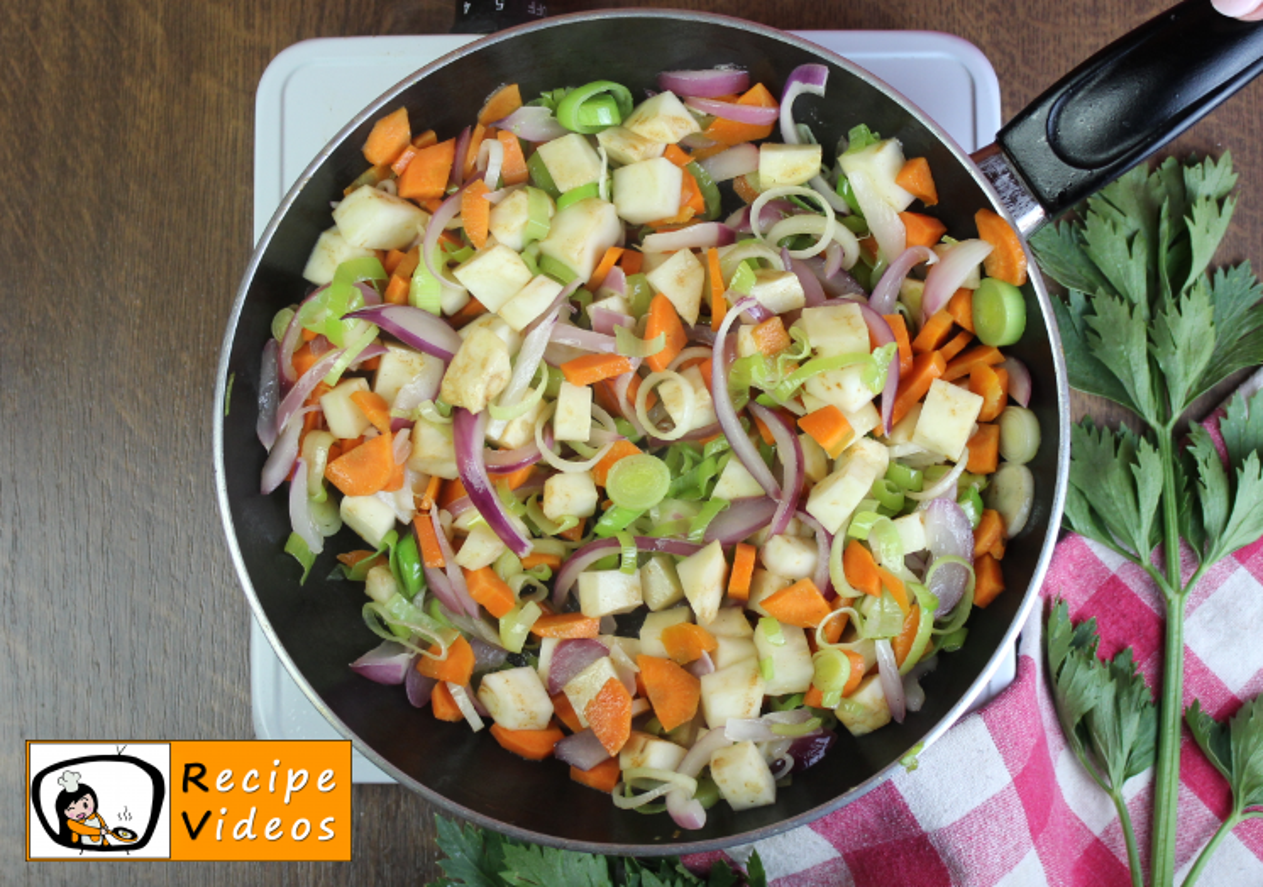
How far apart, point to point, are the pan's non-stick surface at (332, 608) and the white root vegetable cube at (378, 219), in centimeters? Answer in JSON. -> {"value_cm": 13.8}
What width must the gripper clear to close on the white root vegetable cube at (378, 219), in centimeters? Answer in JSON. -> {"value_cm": 1.9}
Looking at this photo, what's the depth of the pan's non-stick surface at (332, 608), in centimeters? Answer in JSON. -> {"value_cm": 39.7}
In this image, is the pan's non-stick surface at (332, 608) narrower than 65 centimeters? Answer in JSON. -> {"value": true}
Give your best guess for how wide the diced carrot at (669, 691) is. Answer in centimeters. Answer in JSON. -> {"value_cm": 1.7}
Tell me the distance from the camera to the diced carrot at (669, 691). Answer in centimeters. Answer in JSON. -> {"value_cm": 37.3}
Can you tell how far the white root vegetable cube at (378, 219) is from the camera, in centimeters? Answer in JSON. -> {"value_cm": 37.4}
